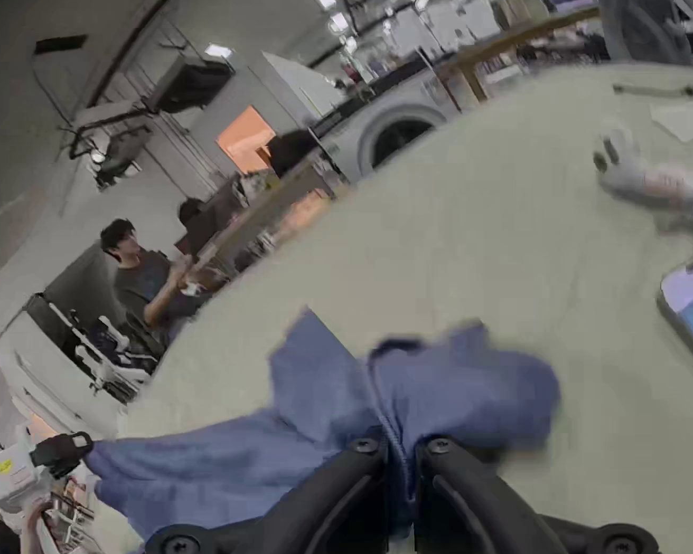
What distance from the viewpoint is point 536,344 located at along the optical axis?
16.9cm

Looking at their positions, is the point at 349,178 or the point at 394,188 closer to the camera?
the point at 394,188

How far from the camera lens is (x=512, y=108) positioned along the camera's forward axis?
0.585m

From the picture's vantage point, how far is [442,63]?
1025 mm

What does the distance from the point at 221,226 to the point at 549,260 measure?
5.445ft

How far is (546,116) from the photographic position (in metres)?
0.421

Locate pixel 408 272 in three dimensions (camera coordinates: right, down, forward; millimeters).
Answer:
(71, -6, 344)

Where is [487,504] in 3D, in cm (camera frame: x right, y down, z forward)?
(3.2, 5.6, 5.3)

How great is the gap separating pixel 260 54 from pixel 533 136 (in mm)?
6523

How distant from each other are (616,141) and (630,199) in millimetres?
56

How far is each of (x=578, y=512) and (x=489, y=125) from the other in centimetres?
71.5

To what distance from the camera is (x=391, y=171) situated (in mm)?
819

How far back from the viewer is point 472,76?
3.433 feet

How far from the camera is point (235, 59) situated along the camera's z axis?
5033mm

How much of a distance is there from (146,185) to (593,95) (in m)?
6.799

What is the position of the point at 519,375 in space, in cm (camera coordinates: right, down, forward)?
(8.1, 4.7, 12.1)

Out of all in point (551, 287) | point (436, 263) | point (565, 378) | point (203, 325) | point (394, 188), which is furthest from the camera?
point (203, 325)

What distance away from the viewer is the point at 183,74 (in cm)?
384.2

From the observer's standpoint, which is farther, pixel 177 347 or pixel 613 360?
pixel 177 347

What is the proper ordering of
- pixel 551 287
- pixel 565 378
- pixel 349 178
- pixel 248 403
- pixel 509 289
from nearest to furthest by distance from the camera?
pixel 565 378
pixel 551 287
pixel 509 289
pixel 248 403
pixel 349 178

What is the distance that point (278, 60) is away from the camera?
5314mm

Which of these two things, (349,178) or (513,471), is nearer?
(513,471)

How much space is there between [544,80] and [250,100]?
6.097 metres
